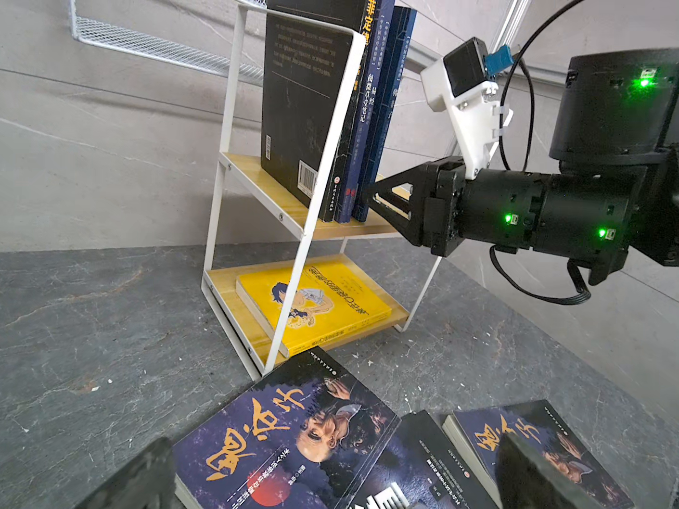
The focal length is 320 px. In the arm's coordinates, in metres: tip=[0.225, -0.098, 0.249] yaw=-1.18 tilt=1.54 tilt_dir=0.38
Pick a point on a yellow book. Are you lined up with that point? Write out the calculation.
Yellow book: at (313, 304)
Going straight down, the gripper lands: below the image
Gap right in the image ≈ 0.012 m
Gap up in the image ≈ 0.345 m
Image right, in the arm's axes = (cos(yaw), sin(yaw)) = (cos(-1.18), sin(-1.18)) = (0.381, -0.925)
Image up, in the arm's axes = (-sin(yaw), cos(yaw)) = (0.925, 0.381)
Move = gap right × image right + gap up × image up = 0.012 × (0.381, -0.925) + 0.345 × (0.925, 0.381) = (0.324, 0.120) m
Target = tip + move = (0.225, -0.098) + (0.324, 0.120) = (0.549, 0.022) m
Distance to move = √(0.324² + 0.120²) = 0.346 m
Lined up (within 0.02 m)? 0.346 ≥ 0.02, so no
